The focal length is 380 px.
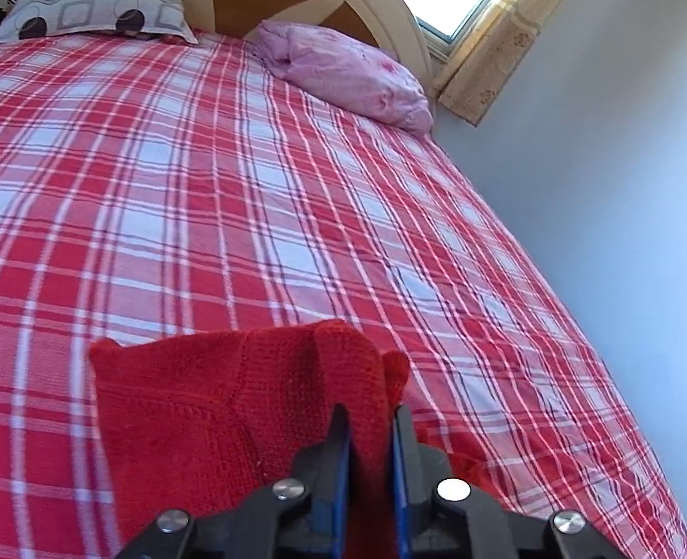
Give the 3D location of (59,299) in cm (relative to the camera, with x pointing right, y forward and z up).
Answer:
(-19.5, 20.6, -0.7)

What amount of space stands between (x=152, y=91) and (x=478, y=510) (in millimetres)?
666

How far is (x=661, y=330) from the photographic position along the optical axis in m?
1.008

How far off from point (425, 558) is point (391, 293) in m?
0.357

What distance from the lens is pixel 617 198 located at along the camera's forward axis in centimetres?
125.1

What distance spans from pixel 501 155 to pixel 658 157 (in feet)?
2.574

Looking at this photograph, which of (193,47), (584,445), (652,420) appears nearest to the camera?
(584,445)

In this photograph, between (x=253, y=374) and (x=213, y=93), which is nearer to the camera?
(x=253, y=374)

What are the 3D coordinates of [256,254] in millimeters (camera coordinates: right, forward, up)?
(-82, 352, 25)

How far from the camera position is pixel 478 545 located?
2.15 inches

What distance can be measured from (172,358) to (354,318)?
208 millimetres

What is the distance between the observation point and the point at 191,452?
149 millimetres

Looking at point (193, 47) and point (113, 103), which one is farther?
point (193, 47)

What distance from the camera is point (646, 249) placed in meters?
1.118

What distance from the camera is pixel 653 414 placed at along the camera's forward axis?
95.7cm

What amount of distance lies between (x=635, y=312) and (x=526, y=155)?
93.0 cm

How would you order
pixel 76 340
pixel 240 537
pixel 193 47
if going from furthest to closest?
pixel 193 47 → pixel 76 340 → pixel 240 537

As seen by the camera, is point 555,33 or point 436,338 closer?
point 436,338

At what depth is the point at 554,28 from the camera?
121.3 cm

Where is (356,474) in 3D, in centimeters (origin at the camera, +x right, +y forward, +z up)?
(0.3, 9.7, -5.5)

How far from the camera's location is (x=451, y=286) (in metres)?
0.499

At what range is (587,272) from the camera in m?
1.328

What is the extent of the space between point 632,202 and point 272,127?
1.405 m
